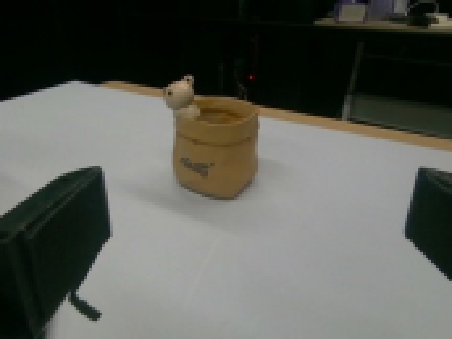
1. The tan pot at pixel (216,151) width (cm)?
That'd be about 7cm.
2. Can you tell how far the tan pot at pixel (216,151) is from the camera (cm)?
It's about 26cm away.
